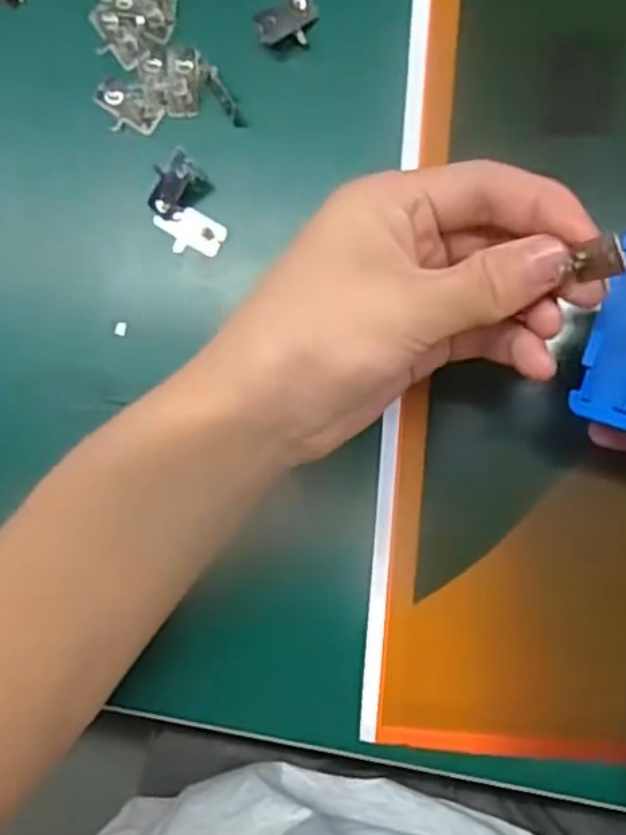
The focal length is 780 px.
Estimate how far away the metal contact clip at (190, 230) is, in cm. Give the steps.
Edges: (153, 216), (217, 255)
Real span ≈ 3.2 cm
Span in pixels = √((217 - 153)² + (255 - 216)²) = 75 px
Distance from the camera = focal length × real span / span in pixels = 780 × 3.2 / 75 = 33.3 cm
